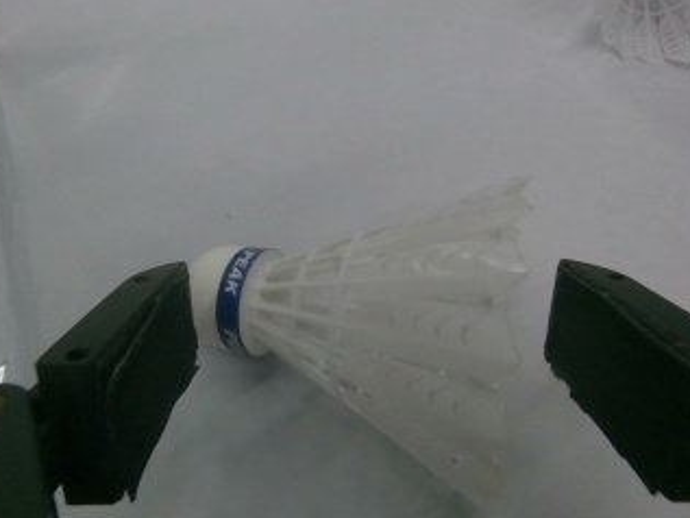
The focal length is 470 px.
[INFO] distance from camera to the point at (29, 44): 187 millimetres
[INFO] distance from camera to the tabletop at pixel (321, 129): 171 millimetres
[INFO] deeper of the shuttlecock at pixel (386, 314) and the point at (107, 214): the point at (107, 214)
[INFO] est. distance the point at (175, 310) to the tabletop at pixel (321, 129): 106 millimetres
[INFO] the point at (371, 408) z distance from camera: 87 millimetres
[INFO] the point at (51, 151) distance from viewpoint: 158 millimetres
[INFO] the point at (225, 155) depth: 161 millimetres
